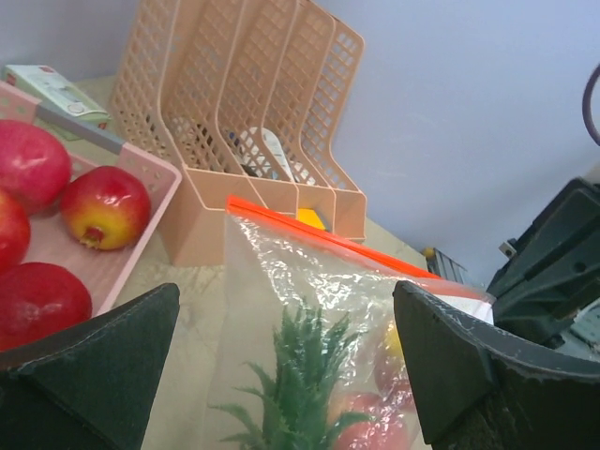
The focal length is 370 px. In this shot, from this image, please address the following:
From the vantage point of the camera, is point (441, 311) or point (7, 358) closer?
point (7, 358)

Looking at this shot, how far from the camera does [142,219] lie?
34.3cm

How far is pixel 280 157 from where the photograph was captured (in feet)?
2.029

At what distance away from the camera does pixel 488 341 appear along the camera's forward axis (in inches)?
3.31

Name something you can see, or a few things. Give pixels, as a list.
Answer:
- bag (319, 310)
- green crown (305, 376)

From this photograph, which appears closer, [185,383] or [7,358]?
[7,358]

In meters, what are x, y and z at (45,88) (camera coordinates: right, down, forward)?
(-0.317, -0.171, 0.440)

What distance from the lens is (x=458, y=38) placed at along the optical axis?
25.27 inches

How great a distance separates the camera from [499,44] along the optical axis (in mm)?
634

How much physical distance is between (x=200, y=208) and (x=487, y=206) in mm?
652

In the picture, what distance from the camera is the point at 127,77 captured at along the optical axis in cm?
49.8

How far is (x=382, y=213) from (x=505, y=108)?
0.315 metres

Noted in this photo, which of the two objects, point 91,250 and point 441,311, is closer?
point 441,311

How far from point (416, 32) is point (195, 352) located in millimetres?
639

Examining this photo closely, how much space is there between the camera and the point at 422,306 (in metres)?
0.115

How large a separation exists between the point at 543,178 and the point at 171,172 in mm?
715

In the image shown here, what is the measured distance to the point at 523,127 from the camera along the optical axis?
691 millimetres

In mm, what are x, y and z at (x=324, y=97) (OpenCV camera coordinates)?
(37, -241, 670)
